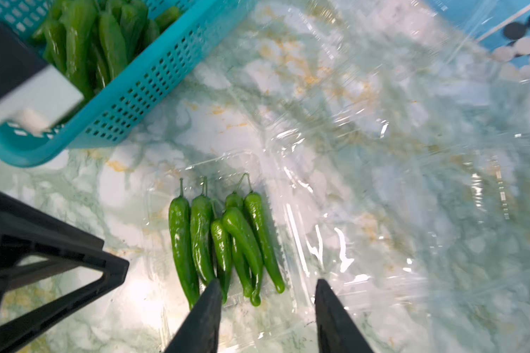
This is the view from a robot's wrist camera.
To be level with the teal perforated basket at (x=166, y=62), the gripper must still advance twenty centimetres.
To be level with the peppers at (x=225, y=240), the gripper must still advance thirteen centimetres.
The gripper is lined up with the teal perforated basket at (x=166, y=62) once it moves ten centimetres to the left and six centimetres up.
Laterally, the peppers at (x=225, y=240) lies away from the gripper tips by four centimetres to the left.
